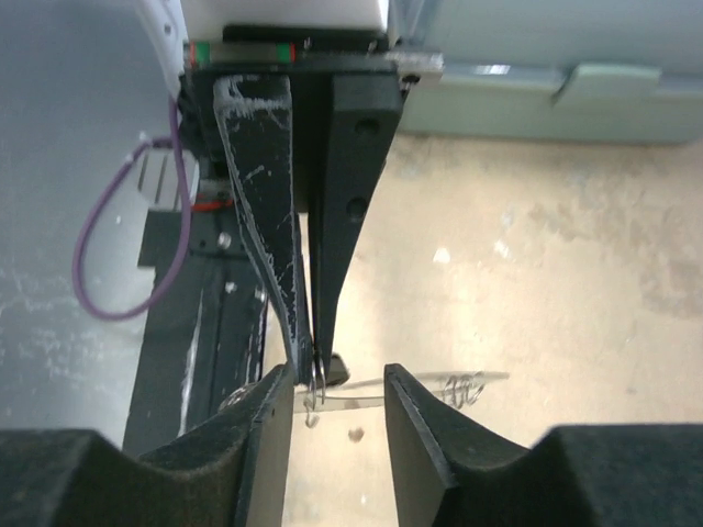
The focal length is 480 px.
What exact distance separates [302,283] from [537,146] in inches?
19.82

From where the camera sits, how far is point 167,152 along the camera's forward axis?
52.3cm

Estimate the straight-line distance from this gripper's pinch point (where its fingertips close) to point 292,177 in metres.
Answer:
0.06

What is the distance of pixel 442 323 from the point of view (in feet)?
1.60

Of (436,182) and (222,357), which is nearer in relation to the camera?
(222,357)

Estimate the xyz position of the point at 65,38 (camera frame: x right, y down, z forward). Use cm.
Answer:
(-34.5, -27.0, 56.8)

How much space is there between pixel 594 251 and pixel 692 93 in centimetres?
18.9

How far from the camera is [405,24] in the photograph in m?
0.46

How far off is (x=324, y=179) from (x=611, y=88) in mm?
446

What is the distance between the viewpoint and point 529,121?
1.784ft

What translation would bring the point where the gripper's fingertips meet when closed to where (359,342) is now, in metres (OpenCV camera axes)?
(0.011, 0.049, 0.322)

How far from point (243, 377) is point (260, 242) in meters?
0.30

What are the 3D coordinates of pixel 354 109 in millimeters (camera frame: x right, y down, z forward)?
(1, -44, 137)

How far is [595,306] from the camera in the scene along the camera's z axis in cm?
51.4

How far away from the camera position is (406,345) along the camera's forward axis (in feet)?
1.55

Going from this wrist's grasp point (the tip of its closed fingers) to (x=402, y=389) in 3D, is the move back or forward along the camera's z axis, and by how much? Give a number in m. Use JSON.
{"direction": "back", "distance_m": 0.037}

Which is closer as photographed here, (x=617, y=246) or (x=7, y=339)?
(x=7, y=339)

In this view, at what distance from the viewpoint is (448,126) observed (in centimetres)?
55.8

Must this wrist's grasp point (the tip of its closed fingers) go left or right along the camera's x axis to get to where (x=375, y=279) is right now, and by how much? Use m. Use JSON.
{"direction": "right", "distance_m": 0.028}

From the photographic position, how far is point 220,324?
45.8 cm

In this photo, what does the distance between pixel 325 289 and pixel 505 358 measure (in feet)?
1.15

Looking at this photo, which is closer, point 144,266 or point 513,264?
point 144,266

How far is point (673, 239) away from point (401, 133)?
0.34 meters

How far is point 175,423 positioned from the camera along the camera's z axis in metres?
0.41

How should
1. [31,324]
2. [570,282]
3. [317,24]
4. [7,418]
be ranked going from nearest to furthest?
[317,24]
[7,418]
[31,324]
[570,282]

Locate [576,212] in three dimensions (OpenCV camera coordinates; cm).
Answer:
(26.2, -6.0, 55.9)

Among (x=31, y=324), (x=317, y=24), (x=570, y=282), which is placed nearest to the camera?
(x=317, y=24)
